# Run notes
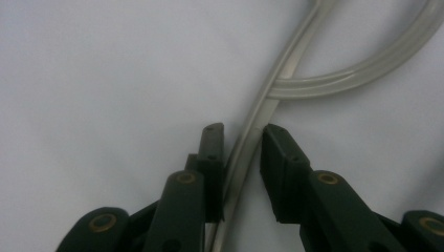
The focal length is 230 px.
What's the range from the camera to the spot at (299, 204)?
6.7 cm.

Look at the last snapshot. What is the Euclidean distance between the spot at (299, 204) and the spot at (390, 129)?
6.3 cm.

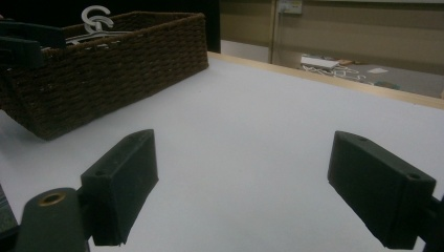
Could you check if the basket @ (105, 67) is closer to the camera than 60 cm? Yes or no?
Yes.

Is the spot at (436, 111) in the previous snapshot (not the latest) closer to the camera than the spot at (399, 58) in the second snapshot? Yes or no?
Yes.

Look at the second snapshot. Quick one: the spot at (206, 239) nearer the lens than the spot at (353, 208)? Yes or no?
No.

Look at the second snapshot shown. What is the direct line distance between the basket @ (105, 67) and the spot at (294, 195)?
34.1 cm.

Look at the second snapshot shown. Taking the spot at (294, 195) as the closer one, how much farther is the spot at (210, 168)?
3.9 cm.

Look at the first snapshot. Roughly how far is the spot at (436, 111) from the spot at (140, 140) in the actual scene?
13.5 cm.

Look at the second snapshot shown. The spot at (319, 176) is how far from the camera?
26.1 cm.

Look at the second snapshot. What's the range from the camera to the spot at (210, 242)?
20.3 cm.

